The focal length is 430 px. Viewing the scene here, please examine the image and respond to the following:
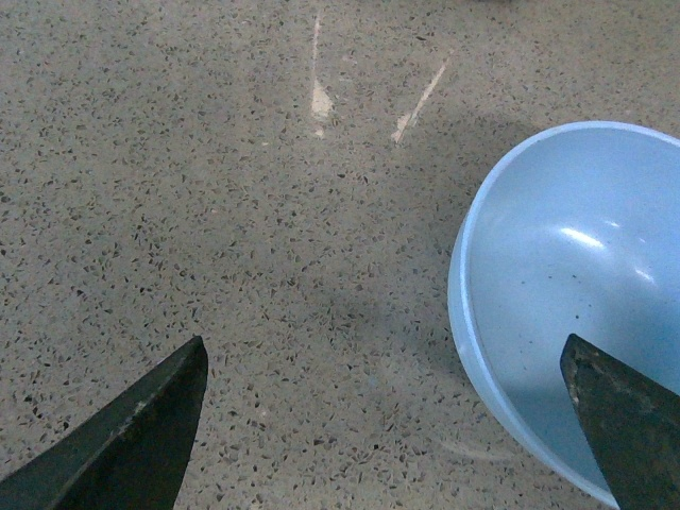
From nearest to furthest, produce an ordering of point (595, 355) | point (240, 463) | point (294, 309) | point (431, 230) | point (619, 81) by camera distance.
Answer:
point (595, 355) → point (240, 463) → point (294, 309) → point (431, 230) → point (619, 81)

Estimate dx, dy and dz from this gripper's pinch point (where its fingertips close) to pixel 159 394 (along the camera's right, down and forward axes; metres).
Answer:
(-0.042, 0.003, -0.024)

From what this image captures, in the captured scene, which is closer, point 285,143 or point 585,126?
point 585,126

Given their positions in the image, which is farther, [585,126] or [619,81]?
[619,81]

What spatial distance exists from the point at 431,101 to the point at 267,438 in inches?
7.03

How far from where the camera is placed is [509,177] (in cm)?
15.5

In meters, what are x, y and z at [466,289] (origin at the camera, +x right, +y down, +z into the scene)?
(0.038, 0.008, 0.127)

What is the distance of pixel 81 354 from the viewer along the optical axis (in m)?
0.158

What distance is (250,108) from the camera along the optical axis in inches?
7.99

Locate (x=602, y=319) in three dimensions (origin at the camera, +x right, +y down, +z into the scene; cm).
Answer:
(12.3, 2.7, 19.6)

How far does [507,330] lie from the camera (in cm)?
18.5

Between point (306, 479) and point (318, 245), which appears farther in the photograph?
point (318, 245)

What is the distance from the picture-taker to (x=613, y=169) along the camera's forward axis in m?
0.177

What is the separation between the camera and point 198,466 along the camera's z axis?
0.152 m

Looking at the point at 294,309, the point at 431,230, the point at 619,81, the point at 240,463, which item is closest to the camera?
the point at 240,463

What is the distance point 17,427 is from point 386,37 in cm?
24.2

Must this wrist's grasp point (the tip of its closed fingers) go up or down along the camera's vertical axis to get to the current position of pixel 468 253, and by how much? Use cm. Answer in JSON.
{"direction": "up", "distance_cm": 2.4}

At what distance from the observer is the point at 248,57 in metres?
0.212

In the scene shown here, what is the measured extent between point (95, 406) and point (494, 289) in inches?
6.58

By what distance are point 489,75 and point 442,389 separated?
17.0 centimetres

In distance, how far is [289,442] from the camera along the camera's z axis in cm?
15.9

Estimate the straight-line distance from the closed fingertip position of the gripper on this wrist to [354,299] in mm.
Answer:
79

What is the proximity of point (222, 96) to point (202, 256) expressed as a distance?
8.2 centimetres

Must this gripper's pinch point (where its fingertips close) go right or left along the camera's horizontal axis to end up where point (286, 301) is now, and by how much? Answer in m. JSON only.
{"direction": "left", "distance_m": 0.031}

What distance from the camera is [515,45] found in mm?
243

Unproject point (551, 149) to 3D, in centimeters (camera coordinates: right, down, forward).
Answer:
(8.0, -4.2, 15.9)

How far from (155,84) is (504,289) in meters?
0.189
